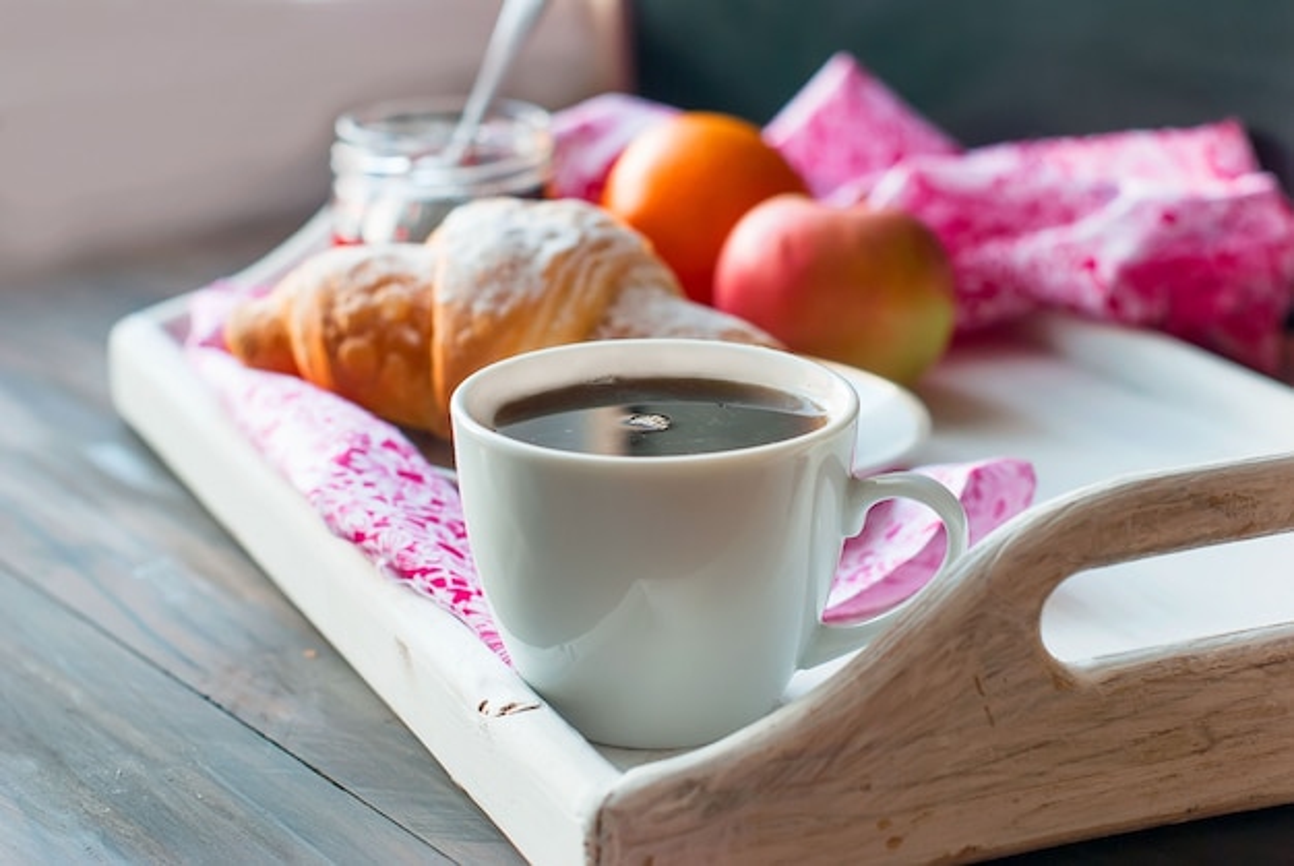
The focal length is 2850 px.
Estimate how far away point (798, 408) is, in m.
0.66
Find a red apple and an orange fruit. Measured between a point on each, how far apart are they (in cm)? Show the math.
Red apple: at (842, 284), depth ≈ 85.9 cm
Orange fruit: at (695, 189), depth ≈ 91.5 cm
Gap across the image ≈ 5.5 cm
Depth gap = 91.5 - 85.9 = 5.6 cm
Distance = √(gap across the image² + depth gap²) = √(5.5² + 5.6²) = 7.8 cm
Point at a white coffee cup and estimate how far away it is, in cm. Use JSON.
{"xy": [670, 546], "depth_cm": 62.4}
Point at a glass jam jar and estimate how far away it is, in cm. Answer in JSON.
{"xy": [418, 168], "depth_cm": 93.4}
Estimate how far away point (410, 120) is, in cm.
97.5
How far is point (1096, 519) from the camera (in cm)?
63.0
